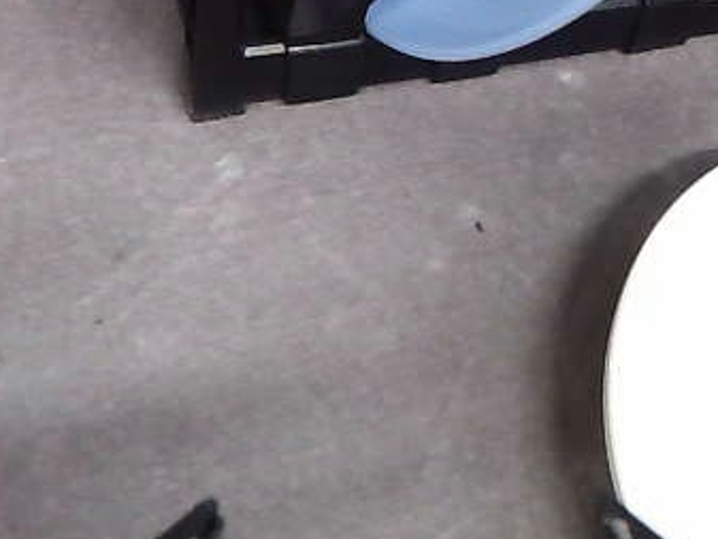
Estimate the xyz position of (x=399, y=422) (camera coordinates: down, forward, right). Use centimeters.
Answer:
(4.5, 27.9, 1.2)

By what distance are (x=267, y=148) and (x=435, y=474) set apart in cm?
11.4

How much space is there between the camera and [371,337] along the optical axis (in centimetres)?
28.8

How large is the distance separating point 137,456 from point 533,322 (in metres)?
0.125

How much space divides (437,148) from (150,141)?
91mm

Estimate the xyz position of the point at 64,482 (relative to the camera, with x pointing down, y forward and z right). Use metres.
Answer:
(0.056, 0.257, -0.077)

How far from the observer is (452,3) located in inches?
11.29

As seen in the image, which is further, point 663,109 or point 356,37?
point 663,109

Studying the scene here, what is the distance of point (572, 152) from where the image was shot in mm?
327

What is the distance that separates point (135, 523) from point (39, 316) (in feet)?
0.208

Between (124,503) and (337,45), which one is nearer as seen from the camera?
(124,503)

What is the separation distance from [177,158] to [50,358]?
2.82 inches

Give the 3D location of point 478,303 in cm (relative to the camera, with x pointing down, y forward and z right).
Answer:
(1.1, 29.9, 3.7)

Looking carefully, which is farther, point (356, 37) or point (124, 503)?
point (356, 37)

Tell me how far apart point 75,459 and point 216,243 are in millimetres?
73

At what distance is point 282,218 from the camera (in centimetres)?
29.8

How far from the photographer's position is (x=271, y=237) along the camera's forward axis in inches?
11.60

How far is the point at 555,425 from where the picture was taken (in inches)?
11.35

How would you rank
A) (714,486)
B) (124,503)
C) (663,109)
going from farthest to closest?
1. (663,109)
2. (714,486)
3. (124,503)

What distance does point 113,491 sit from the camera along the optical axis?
25.9 centimetres

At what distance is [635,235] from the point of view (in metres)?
0.320

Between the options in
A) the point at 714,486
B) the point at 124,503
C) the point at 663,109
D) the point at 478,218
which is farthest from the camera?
the point at 663,109

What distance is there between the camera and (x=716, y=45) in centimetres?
35.6
